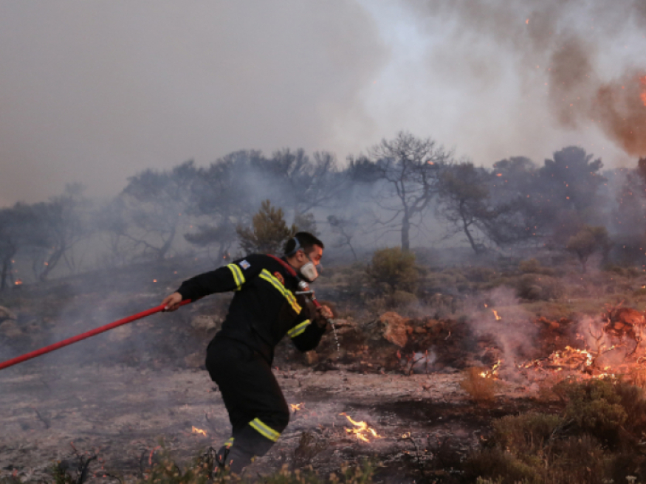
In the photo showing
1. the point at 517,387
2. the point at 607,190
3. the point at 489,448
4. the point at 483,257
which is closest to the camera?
the point at 489,448

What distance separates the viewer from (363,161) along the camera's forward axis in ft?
106

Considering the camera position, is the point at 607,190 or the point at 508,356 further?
the point at 607,190

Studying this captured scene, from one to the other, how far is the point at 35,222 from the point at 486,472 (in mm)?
31272

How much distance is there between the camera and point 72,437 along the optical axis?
5509mm

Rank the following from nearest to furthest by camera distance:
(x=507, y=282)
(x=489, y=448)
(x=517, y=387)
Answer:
(x=489, y=448), (x=517, y=387), (x=507, y=282)

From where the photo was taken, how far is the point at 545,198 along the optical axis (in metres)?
32.5

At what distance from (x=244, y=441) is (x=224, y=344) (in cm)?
75

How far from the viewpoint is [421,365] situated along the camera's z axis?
897 centimetres

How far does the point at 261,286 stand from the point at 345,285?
13818mm

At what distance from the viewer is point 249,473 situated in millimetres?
4100

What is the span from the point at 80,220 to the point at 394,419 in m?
29.2

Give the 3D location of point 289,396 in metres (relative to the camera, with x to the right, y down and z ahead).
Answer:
(-0.52, 2.47, 7.24)

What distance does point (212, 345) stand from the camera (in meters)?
3.72

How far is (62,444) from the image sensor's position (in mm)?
5256

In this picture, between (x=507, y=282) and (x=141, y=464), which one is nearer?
(x=141, y=464)

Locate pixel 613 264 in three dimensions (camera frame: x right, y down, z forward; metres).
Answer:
(16.40, 1.28, 23.92)

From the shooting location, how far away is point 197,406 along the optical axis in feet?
22.6

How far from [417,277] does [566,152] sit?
2675 centimetres

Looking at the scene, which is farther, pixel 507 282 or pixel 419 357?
pixel 507 282

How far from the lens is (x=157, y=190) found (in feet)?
104

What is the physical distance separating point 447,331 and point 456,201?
69.9ft

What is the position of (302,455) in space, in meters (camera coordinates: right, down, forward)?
(-0.18, 2.00, 4.22)
